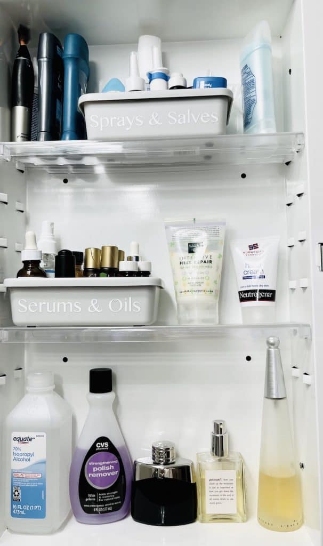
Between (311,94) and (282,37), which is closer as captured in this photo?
(311,94)

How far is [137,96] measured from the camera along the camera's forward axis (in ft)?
2.10

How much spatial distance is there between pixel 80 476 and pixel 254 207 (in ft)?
1.59

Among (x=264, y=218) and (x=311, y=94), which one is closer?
(x=311, y=94)

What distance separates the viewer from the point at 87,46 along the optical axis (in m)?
0.76

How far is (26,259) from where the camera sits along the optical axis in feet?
2.15

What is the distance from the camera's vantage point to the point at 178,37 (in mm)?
769

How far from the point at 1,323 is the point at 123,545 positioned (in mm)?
340

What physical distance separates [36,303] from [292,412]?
42 centimetres

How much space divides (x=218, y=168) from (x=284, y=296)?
0.23 metres

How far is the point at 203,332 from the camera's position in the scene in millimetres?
634

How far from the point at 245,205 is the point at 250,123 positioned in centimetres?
13

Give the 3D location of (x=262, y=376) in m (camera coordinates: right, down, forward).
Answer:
(0.16, 0.16, 0.74)

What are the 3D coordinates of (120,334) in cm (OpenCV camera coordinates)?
(-6, 8, 64)

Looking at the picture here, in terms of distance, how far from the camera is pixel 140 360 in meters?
0.75

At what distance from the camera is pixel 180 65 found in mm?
779

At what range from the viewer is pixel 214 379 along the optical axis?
0.74 m

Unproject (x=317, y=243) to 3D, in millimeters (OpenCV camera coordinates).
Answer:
(204, -39, 612)

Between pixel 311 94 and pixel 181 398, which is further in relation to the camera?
pixel 181 398

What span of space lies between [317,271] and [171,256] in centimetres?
21

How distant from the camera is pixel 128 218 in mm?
771
